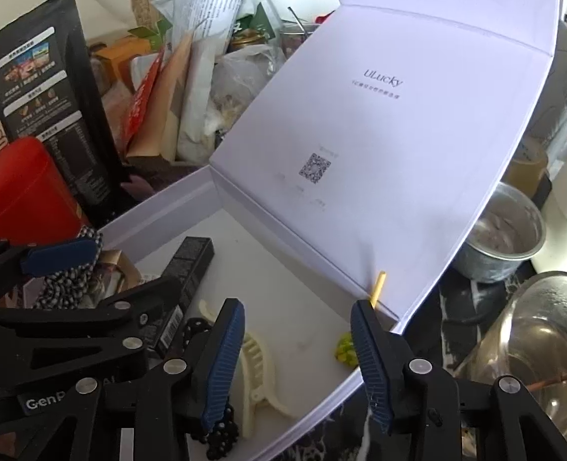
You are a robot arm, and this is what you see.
1. Compute the depth of the steel pot located at (x=500, y=239) in camera coordinates. No need to be exact.
It's about 24 cm away.
2. Which has the lower depth value, the spot at pixel (x=122, y=192) or the spot at pixel (x=413, y=401)?
That's the spot at pixel (x=413, y=401).
3. is the camera less than 9 cm away from the spot at pixel (x=428, y=338)
Write 1 for yes and 0 for no.
0
4. Need depth of the spot at pixel (x=221, y=337) from the camera. No need to be exact.
I'd estimate 9 cm.
